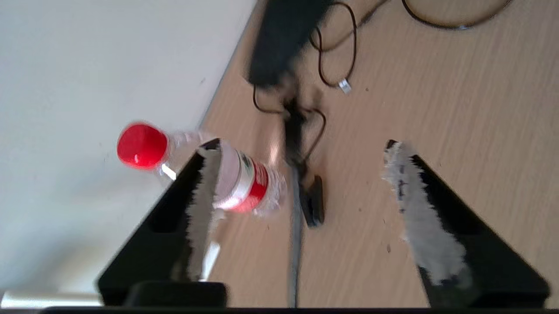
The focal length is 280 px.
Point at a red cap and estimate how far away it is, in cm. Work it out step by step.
Position in the image: (142, 141)
Edges: (133, 167), (150, 125)
Span in the image = sqrt((150 - 133)**2 + (167 - 125)**2) = 45 px
True span ~ 3.2 cm
Depth = focal length * true span / span in the image = 280 * 3.2 / 45 = 19.9 cm
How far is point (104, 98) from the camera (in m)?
0.338
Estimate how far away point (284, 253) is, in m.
0.343
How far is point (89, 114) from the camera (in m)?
0.329
